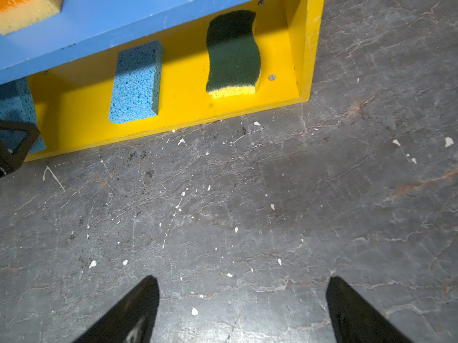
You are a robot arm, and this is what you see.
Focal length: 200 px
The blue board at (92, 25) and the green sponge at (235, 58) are 148 millimetres apart.
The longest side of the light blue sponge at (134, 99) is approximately 119 millimetres.
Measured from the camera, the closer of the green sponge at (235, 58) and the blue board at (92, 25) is the blue board.
